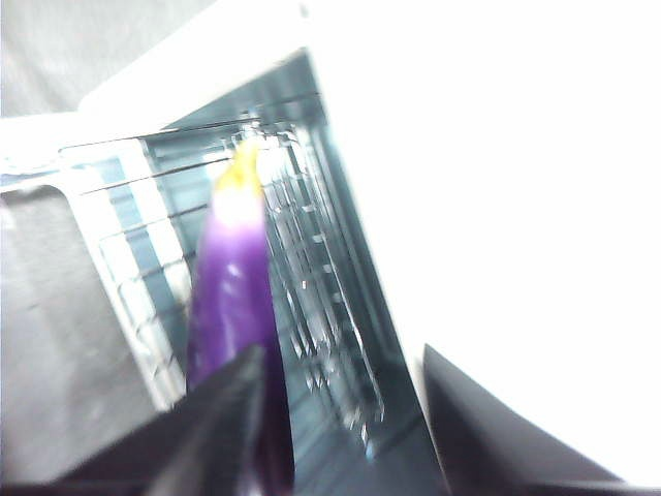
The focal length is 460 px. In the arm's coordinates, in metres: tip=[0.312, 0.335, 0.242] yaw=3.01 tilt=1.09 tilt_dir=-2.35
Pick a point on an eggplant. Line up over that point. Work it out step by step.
Eggplant: pixel (232, 317)
Going straight down, the gripper lands at: (30, 401)
Gap right in the image ~ -0.021 m, after correcting for the viewing angle (in raw pixels, the point is right of the landing spot)
Gap up in the image ~ 0.009 m
Image right, in the arm's axes = (cos(yaw), sin(yaw)) = (cos(3.01), sin(3.01)) = (-0.991, 0.131)
Image up, in the arm's axes = (-sin(yaw), cos(yaw)) = (-0.131, -0.991)
Move = gap right * image right + gap up * image up = -0.021 * (-0.991, 0.131) + 0.009 * (-0.131, -0.991) = (0.020, -0.012) m
New position = tip + move = (0.312, 0.335) + (0.020, -0.012) = (0.332, 0.323) m
Distance to move = sqrt(0.020**2 + (-0.012)**2) = 0.023 m
Lined up before the move (within 0.02 m)? 0.023 >= 0.02, so no
